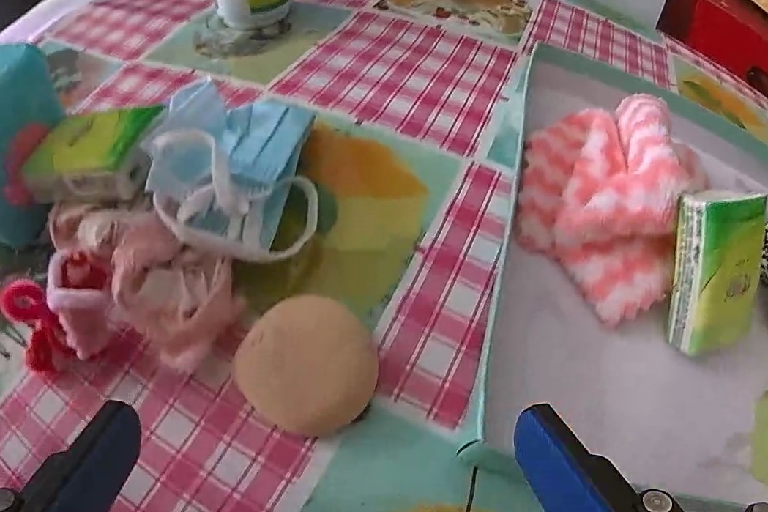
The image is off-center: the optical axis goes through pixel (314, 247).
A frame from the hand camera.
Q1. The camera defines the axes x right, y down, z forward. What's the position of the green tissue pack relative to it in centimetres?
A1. (-9.8, -5.1, 16.7)

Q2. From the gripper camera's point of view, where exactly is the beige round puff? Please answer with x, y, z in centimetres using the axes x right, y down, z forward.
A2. (-0.5, 3.3, 14.7)

